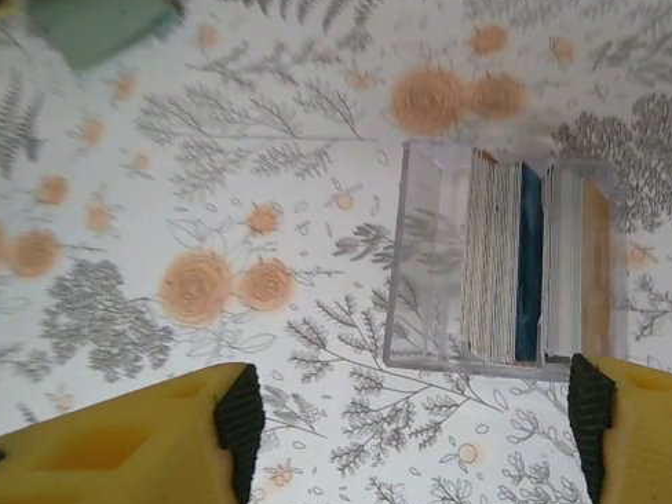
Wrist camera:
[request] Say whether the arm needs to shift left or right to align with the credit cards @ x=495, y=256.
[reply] Right.
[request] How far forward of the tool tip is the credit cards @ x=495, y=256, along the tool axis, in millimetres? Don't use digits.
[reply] One hundred twenty-three millimetres.
